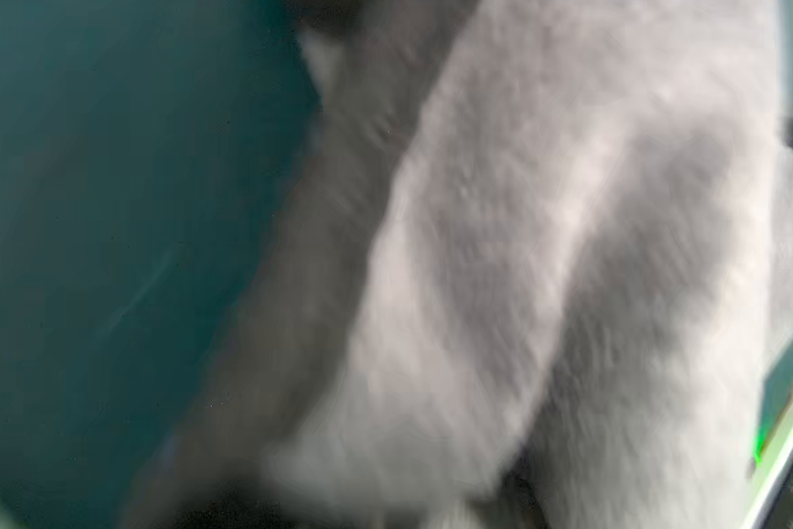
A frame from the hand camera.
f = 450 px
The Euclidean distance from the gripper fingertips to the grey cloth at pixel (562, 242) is 2.3in.
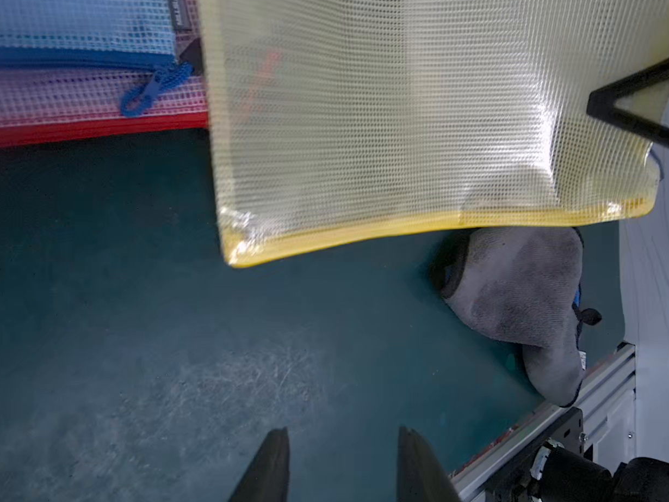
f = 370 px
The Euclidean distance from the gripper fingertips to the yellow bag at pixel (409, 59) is 7.7in.
